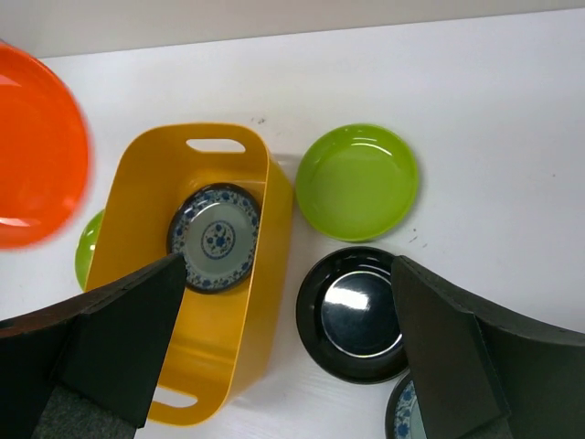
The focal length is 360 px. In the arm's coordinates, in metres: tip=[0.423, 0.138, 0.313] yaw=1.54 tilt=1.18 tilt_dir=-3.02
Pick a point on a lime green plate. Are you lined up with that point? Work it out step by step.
Lime green plate: at (358, 174)
Where the gripper would land if lowered vertically: (381, 301)
Offset right in the image ≈ -0.019 m
Offset up in the image ≈ 0.156 m
Image right, in the arm's axes = (cos(yaw), sin(yaw)) = (cos(1.54), sin(1.54)) = (0.031, 1.000)
Image up, in the arm's axes = (-sin(yaw), cos(yaw)) = (-1.000, 0.031)
Move = offset right × image right + offset up × image up = -0.019 × (0.031, 1.000) + 0.156 × (-1.000, 0.031) = (-0.157, -0.014) m
Target = tip + move = (0.423, 0.138) + (-0.157, -0.014) = (0.266, 0.124) m
Length of the move = √((-0.157)² + (-0.014)²) = 0.158 m
Lined up (within 0.02 m)? 0.158 ≥ 0.02, so no
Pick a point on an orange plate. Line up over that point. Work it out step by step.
Orange plate: at (46, 142)
Where the gripper would land if lowered vertically: (381, 301)
Offset right in the image ≈ -0.201 m
Offset up in the image ≈ 0.101 m
Image right, in the arm's axes = (cos(yaw), sin(yaw)) = (cos(1.54), sin(1.54)) = (0.031, 1.000)
Image up, in the arm's axes = (-sin(yaw), cos(yaw)) = (-1.000, 0.031)
Move = offset right × image right + offset up × image up = -0.201 × (0.031, 1.000) + 0.101 × (-1.000, 0.031) = (-0.107, -0.198) m
Target = tip + move = (0.423, 0.138) + (-0.107, -0.198) = (0.316, -0.060) m
Length of the move = √((-0.107)² + (-0.198)²) = 0.225 m
Lined up before the move (within 0.02 m)? 0.225 ≥ 0.02, so no
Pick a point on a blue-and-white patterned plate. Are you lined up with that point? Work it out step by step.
Blue-and-white patterned plate: at (214, 228)
Where the gripper would land if lowered vertically: (381, 301)
Offset right in the image ≈ -0.217 m
Offset up in the image ≈ 0.098 m
Image right, in the arm's axes = (cos(yaw), sin(yaw)) = (cos(1.54), sin(1.54)) = (0.031, 1.000)
Image up, in the arm's axes = (-sin(yaw), cos(yaw)) = (-1.000, 0.031)
Move = offset right × image right + offset up × image up = -0.217 × (0.031, 1.000) + 0.098 × (-1.000, 0.031) = (-0.105, -0.214) m
Target = tip + move = (0.423, 0.138) + (-0.105, -0.214) = (0.318, -0.076) m
Length of the move = √((-0.105)² + (-0.214)²) = 0.238 m
Lined up (within 0.02 m)? 0.238 ≥ 0.02, so no
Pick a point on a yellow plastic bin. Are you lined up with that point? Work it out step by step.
Yellow plastic bin: at (218, 352)
Where the gripper would land if lowered vertically: (381, 301)
Offset right in the image ≈ -0.211 m
Offset up in the image ≈ -0.064 m
Image right, in the arm's axes = (cos(yaw), sin(yaw)) = (cos(1.54), sin(1.54)) = (0.031, 1.000)
Image up, in the arm's axes = (-sin(yaw), cos(yaw)) = (-1.000, 0.031)
Move = offset right × image right + offset up × image up = -0.211 × (0.031, 1.000) + (-0.064) × (-1.000, 0.031) = (0.057, -0.213) m
Target = tip + move = (0.423, 0.138) + (0.057, -0.213) = (0.480, -0.075) m
Length of the move = √(0.057² + (-0.213)²) = 0.220 m
Lined up (within 0.02 m)? 0.220 ≥ 0.02, so no
